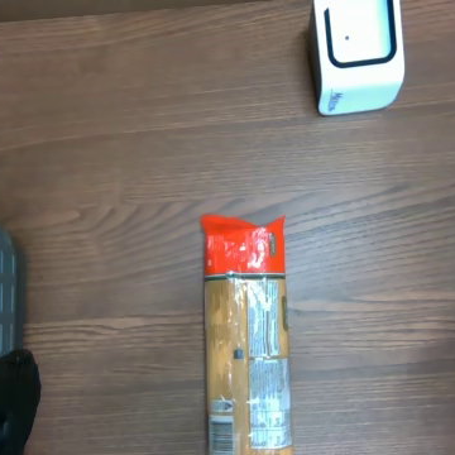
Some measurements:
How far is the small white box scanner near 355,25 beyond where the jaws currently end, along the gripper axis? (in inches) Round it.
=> Looks like 16 inches.
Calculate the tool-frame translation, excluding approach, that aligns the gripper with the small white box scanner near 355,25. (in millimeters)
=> It's 111 millimeters to the right and 75 millimeters up in the gripper's frame.
